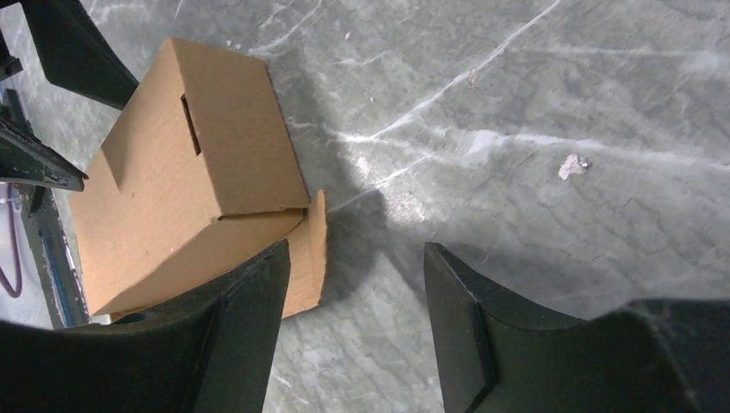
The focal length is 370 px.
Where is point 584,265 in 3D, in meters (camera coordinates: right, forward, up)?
(0.070, 0.122, -0.020)

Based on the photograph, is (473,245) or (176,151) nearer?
(473,245)

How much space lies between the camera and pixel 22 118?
0.530 metres

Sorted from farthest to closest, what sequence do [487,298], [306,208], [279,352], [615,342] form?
[279,352]
[306,208]
[487,298]
[615,342]

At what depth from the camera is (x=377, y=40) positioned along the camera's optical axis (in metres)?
0.166

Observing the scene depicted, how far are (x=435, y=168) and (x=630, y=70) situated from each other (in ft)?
0.233

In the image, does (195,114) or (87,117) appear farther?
(87,117)

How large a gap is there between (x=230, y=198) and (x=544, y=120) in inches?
5.00

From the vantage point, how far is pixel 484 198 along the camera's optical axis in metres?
0.141

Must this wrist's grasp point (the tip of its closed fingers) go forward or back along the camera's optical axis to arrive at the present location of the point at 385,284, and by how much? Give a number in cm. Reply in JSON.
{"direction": "forward", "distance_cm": 2.0}

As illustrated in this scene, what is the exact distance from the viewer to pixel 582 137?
0.121 meters

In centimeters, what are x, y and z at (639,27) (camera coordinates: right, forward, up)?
(8.0, 11.0, 5.3)

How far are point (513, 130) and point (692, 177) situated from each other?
53mm

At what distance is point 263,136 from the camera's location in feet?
0.618

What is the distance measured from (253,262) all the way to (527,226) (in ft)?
0.308

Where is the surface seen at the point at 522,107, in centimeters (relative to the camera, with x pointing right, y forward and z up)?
(5.3, 13.1, 3.4)

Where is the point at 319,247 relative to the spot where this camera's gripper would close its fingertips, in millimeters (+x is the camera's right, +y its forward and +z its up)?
(-20, 32, -2)

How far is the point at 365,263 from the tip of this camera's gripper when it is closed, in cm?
2.8

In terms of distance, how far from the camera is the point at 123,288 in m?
0.211

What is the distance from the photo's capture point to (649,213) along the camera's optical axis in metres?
0.111

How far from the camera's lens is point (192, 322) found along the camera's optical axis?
71 millimetres

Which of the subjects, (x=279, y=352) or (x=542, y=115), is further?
(x=279, y=352)

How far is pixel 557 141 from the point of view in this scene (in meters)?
0.125

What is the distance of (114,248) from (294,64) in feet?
0.498

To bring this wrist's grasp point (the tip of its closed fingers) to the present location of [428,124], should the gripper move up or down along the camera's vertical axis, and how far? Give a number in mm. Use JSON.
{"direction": "up", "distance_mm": 52}

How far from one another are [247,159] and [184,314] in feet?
0.362

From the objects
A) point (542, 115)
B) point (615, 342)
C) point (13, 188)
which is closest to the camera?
point (615, 342)
